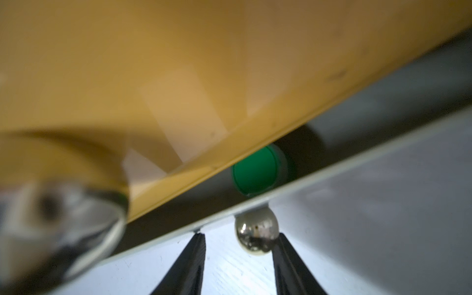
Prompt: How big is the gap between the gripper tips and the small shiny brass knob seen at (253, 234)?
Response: 1.2 cm.

